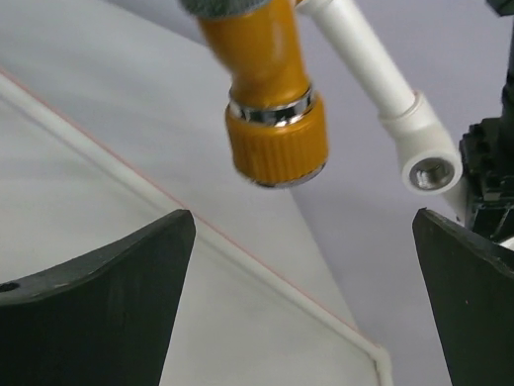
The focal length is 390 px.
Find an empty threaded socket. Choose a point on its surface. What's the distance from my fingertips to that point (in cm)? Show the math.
Where the fingertips would meet: at (301, 216), depth ≈ 14.9 cm
Empty threaded socket: at (431, 172), depth ≈ 25.8 cm
Ahead = object depth - fingertip depth = 25.8 - 14.9 = 10.9 cm
Right of the fingertips ≈ 8.6 cm
Down from the fingertips ≈ -1.7 cm
Total distance = sqrt(ahead^2 + right^2 + down^2) = sqrt(10.9^2 + 8.6^2 + (-1.7)^2) = 14.0 cm
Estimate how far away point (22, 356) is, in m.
0.061
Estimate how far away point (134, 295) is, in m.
0.099
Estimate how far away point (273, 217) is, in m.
0.810
